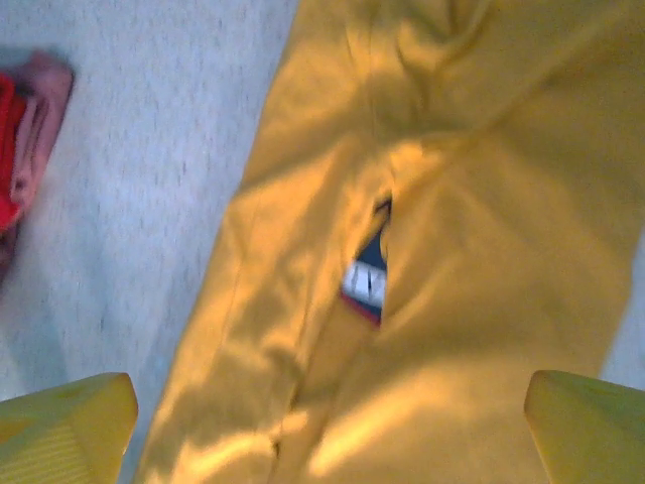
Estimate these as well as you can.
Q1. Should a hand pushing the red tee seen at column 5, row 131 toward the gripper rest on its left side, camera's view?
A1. Yes.

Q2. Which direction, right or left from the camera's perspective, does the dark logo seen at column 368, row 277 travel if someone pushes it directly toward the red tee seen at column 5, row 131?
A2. Left.

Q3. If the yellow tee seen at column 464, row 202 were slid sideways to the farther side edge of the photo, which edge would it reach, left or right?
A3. Left.

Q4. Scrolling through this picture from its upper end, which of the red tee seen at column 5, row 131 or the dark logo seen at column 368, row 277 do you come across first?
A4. The red tee.

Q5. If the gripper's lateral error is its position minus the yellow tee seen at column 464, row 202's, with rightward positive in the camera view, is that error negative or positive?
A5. Negative.

